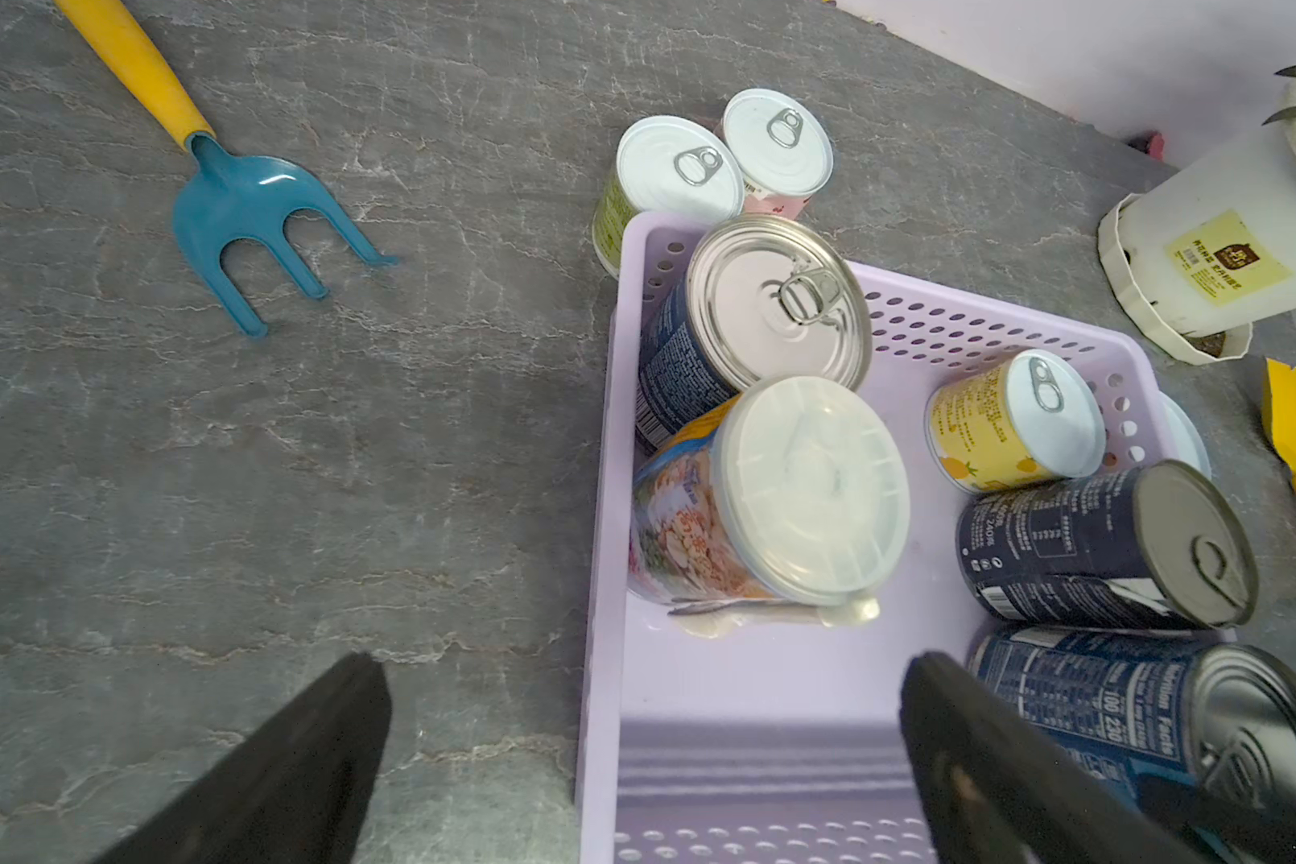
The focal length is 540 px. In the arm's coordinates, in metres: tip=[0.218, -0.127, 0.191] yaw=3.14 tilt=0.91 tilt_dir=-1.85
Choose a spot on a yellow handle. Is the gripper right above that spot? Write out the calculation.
Yellow handle: at (89, 3)
Spot straight below the gripper: (508, 638)
Error right in the picture ≈ -0.233 m
Error up in the picture ≈ 0.277 m
Picture right, in the arm's axes = (cos(yaw), sin(yaw)) = (cos(3.14), sin(3.14)) = (-1.000, 0.002)
Picture up, in the arm's axes = (-sin(yaw), cos(yaw)) = (-0.002, -1.000)
Move = error right × picture right + error up × picture up = -0.233 × (-1.000, 0.002) + 0.277 × (-0.002, -1.000) = (0.232, -0.277) m
New position = tip + move = (0.218, -0.127) + (0.232, -0.277) = (0.450, -0.404) m
Length of the move = √(0.232² + (-0.277)²) = 0.361 m
Lined up (within 0.02 m)? 0.361 ≥ 0.02, so no
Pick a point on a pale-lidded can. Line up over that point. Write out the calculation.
Pale-lidded can: at (674, 171)
Spot straight below the gripper: (508, 638)
Error right in the picture ≈ 0.063 m
Error up in the picture ≈ 0.220 m
Picture right, in the arm's axes = (cos(yaw), sin(yaw)) = (cos(3.14), sin(3.14)) = (-1.000, 0.002)
Picture up, in the arm's axes = (-sin(yaw), cos(yaw)) = (-0.002, -1.000)
Move = error right × picture right + error up × picture up = 0.063 × (-1.000, 0.002) + 0.220 × (-0.002, -1.000) = (-0.063, -0.220) m
New position = tip + move = (0.218, -0.127) + (-0.063, -0.220) = (0.155, -0.347) m
Length of the move = √((-0.063)² + (-0.220)²) = 0.229 m
Lined up already (within 0.02 m)? 0.229 ≥ 0.02, so no
